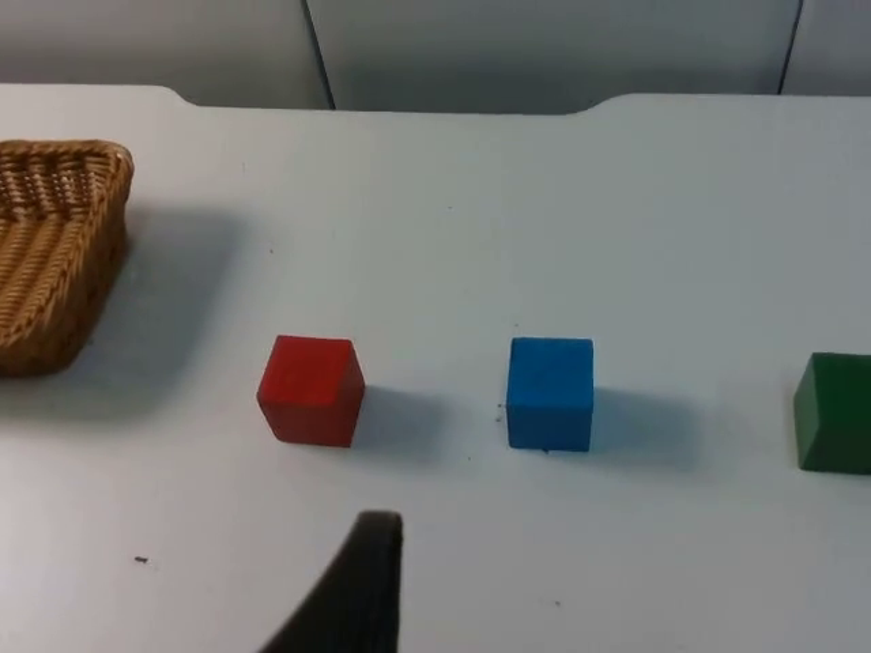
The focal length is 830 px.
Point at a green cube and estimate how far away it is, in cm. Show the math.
Position in the image: (833, 412)
Edges: (832, 353), (832, 472)
Apparent span = 472 - 353 = 119 px
Real span ≈ 6.8 cm
Depth = focal length * real span / apparent span = 830 * 6.8 / 119 = 47.4 cm
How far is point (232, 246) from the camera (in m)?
0.652
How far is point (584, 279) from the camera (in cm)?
58.8
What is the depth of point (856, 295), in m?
0.551
